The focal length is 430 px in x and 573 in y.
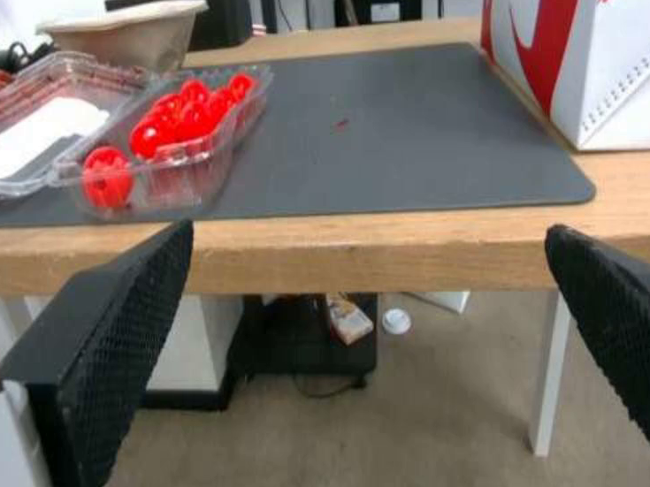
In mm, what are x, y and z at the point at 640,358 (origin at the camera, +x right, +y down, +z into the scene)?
(64, 17, 85)

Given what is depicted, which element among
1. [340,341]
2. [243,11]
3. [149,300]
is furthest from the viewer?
[340,341]

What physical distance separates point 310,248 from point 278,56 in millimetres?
463

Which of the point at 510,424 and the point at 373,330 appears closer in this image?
the point at 510,424

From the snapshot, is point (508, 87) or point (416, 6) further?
point (416, 6)

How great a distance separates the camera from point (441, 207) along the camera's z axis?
8.87 inches

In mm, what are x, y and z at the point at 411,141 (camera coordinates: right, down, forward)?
(62, -54, 300)

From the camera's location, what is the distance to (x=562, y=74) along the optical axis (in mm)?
272

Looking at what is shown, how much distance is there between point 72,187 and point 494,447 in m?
1.05

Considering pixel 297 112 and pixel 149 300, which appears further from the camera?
pixel 297 112

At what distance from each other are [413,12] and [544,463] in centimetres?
208.4

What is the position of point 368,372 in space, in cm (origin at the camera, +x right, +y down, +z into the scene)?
(11.9, 26.2, 117.6)

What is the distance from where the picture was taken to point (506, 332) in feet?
4.29

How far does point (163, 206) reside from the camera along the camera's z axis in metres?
0.25

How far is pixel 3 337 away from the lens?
122.0 centimetres

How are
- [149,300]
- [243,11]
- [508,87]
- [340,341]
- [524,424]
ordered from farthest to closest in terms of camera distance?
[340,341]
[524,424]
[243,11]
[508,87]
[149,300]

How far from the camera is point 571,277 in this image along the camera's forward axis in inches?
4.24

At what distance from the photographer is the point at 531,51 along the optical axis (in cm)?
31.8

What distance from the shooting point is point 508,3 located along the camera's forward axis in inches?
14.08

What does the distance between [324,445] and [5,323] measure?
838mm

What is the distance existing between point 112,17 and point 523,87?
0.44m

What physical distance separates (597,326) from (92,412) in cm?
10.9

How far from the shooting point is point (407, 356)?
127.5 cm
